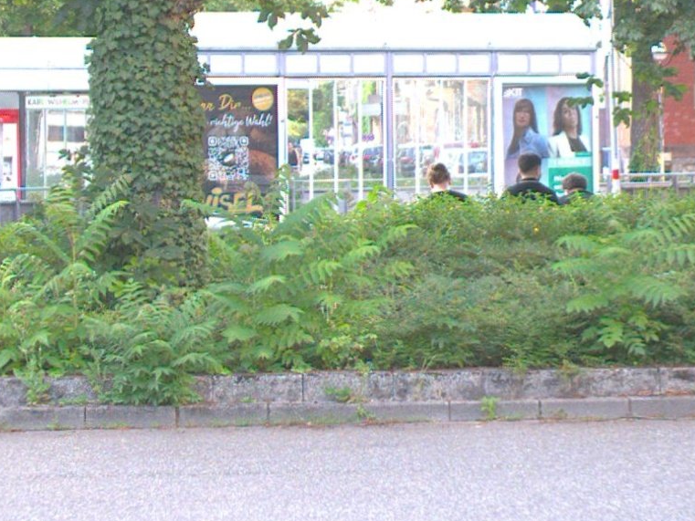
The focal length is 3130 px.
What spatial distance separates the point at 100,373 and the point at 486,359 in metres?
2.20

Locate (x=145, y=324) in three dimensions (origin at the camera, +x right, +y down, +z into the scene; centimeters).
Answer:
(-121, 38, 1882)

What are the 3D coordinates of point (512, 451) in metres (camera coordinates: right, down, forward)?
(0.82, 0.94, 15.50)

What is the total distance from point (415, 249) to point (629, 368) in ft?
12.1

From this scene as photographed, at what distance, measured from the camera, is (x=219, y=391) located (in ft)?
57.5

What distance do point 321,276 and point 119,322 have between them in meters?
1.17

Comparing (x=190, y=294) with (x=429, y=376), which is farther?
(x=190, y=294)

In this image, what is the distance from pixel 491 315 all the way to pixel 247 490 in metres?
4.66

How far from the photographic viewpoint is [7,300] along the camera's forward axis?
19.7 metres

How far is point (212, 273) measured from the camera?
19.9 metres

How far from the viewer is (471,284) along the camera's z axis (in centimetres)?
1790

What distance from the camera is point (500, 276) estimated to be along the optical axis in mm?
20490

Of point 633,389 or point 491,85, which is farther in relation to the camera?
point 491,85

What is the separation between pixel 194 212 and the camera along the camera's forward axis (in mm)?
19870

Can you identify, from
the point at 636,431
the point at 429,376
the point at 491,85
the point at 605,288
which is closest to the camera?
the point at 636,431

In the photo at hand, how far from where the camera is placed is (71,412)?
17.5 meters

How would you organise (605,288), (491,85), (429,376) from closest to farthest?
(429,376) → (605,288) → (491,85)

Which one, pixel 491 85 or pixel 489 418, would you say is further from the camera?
pixel 491 85

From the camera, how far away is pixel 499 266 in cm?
2054

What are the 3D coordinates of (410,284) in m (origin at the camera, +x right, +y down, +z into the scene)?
(0.37, 0.13, 18.15)

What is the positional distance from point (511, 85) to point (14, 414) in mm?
18707

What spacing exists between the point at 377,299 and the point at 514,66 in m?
15.9

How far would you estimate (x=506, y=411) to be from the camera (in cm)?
1750
